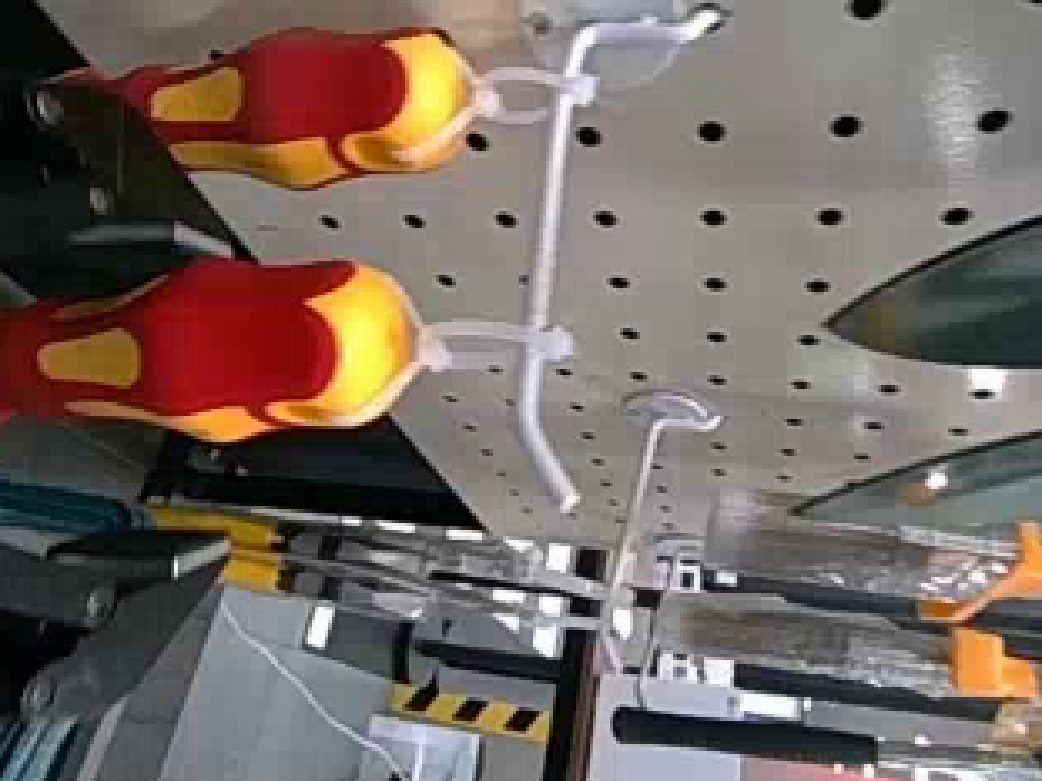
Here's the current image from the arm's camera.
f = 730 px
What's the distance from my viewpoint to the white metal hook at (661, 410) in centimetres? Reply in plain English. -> Around 29.0 centimeters.
